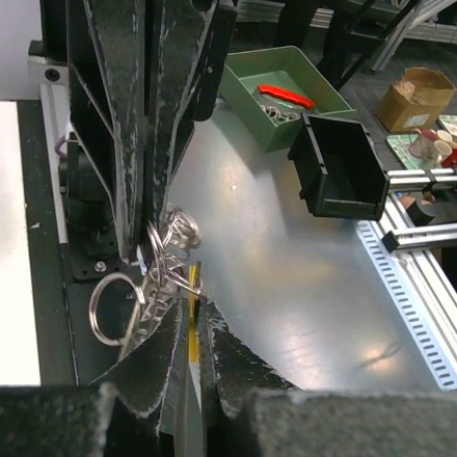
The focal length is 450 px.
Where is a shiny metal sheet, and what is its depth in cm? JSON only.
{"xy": [297, 280], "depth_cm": 64.9}
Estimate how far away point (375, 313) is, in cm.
65.2
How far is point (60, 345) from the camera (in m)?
0.512
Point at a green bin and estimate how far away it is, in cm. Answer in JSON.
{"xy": [253, 100], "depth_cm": 76.7}
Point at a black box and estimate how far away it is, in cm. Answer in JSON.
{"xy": [344, 182], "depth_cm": 77.9}
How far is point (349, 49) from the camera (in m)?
1.843
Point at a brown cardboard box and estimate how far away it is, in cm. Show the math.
Pixel: (413, 100)
Edges: (391, 132), (437, 72)
Span in the image = sqrt((437 - 391)^2 + (132 - 72)^2) = 76 px
True span: about 40.1 cm
Distance = focal length * true span / span in the image = 450 * 40.1 / 76 = 237.4 cm
